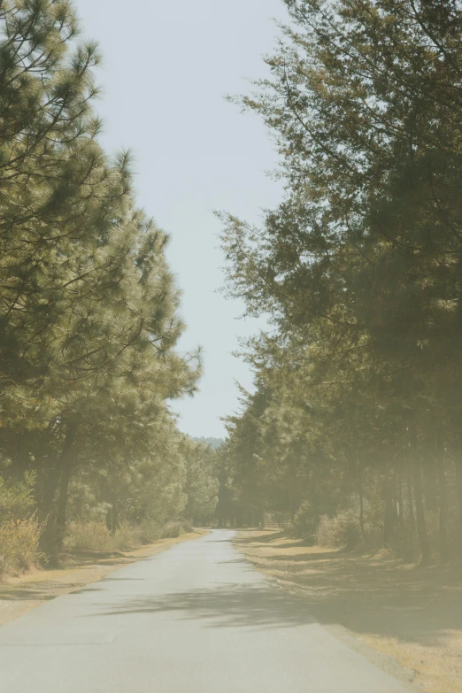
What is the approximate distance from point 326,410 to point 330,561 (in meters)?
8.75

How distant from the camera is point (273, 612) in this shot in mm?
11492

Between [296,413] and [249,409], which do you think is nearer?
[296,413]

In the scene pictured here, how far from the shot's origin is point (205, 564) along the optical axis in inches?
986

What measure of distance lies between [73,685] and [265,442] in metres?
45.8

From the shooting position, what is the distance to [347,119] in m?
13.6

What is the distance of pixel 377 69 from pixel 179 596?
11499mm

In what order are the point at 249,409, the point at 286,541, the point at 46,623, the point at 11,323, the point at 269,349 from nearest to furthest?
the point at 46,623 → the point at 11,323 → the point at 269,349 → the point at 286,541 → the point at 249,409

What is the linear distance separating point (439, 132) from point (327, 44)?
317 centimetres

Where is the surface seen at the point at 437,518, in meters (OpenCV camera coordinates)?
(8.64, 7.18, 28.50)

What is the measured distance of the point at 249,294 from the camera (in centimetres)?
1605

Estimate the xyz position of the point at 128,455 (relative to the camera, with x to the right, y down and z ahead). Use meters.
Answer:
(-3.74, 3.98, 24.95)

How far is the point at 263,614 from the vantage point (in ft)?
36.7

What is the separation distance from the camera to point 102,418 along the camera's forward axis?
22.1 m

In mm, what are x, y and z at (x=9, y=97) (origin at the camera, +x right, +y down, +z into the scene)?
(-3539, -3970, 10883)

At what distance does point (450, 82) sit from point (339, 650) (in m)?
10.2

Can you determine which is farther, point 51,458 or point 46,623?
point 51,458

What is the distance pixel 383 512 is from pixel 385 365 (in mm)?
20835

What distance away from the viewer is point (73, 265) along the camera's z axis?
13.0 metres

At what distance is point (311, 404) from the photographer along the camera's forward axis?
926 inches

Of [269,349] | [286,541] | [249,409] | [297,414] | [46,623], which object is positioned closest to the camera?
[46,623]

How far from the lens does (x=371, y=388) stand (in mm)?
15102

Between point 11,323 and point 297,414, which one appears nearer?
point 11,323
